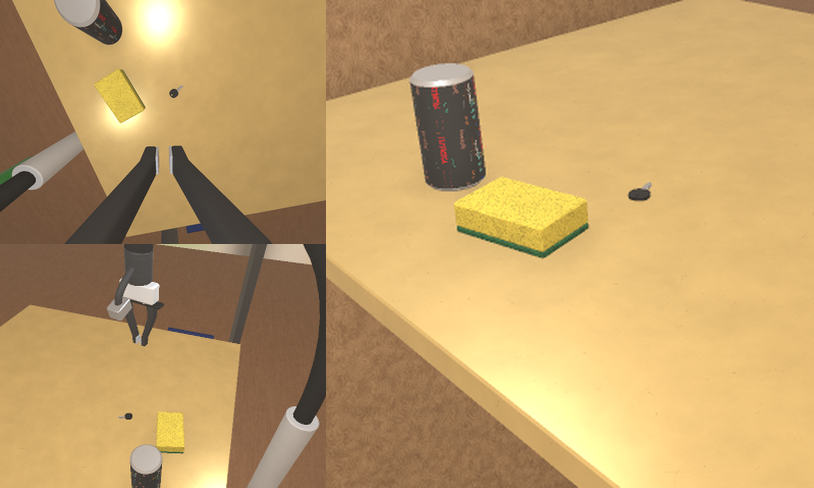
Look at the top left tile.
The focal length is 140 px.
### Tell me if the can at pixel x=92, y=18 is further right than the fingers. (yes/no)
no

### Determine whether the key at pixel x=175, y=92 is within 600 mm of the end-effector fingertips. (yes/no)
yes

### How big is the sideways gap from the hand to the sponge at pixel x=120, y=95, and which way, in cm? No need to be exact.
10 cm to the left

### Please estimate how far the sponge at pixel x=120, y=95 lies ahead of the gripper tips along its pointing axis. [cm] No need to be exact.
approximately 22 cm

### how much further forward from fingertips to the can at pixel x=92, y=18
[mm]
approximately 135 mm

